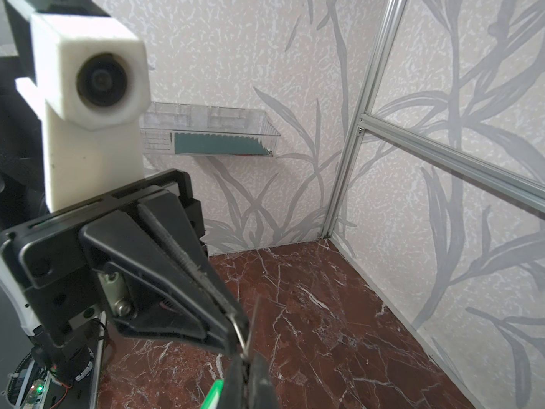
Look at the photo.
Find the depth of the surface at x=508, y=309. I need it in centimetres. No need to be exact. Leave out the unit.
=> 54
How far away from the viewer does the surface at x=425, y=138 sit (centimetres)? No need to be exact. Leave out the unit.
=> 65
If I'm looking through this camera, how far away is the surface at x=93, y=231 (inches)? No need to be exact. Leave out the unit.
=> 4
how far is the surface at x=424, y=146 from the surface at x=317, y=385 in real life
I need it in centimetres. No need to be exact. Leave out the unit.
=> 54
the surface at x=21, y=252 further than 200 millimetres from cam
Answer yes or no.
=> No.
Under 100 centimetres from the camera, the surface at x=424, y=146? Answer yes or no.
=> Yes.
